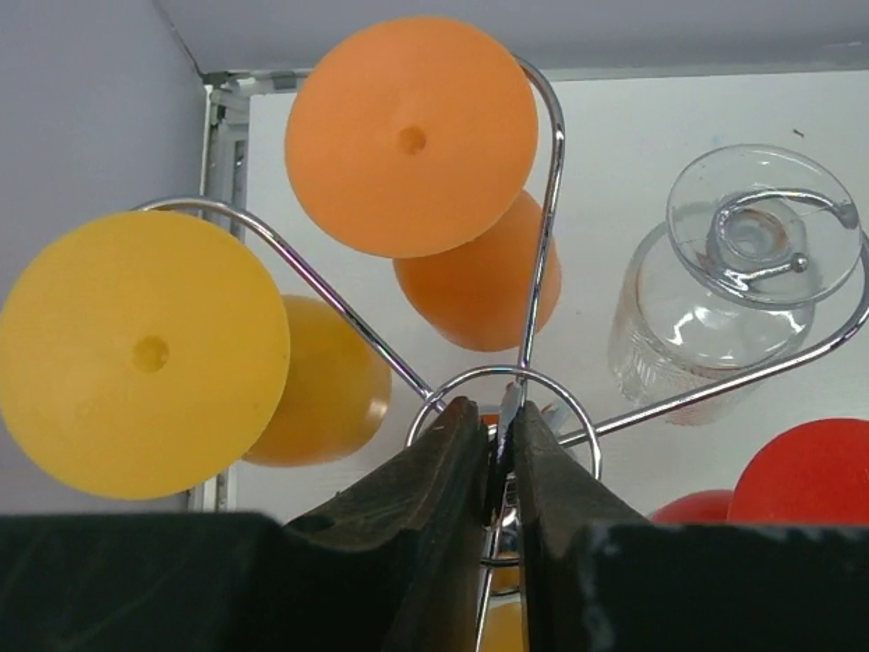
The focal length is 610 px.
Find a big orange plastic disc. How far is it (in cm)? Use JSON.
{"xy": [412, 124], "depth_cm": 17.7}
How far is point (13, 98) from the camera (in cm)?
33.9
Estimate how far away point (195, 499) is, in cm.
47.2
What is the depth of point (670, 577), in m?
0.032
